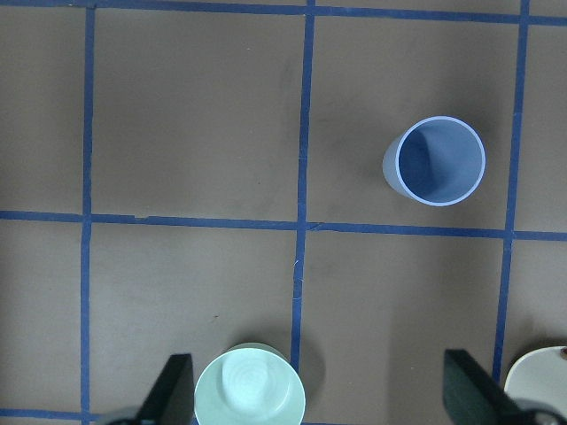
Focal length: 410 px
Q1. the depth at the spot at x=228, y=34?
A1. 45 cm

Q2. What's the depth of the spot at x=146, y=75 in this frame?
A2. 46 cm

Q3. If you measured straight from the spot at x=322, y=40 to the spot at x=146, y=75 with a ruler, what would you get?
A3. 20 cm

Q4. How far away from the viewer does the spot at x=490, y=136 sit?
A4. 46 cm

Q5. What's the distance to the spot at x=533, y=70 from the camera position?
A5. 46 cm

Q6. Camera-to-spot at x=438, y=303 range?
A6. 48 cm

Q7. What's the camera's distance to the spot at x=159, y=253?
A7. 47 cm

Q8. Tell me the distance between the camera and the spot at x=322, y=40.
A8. 45 cm

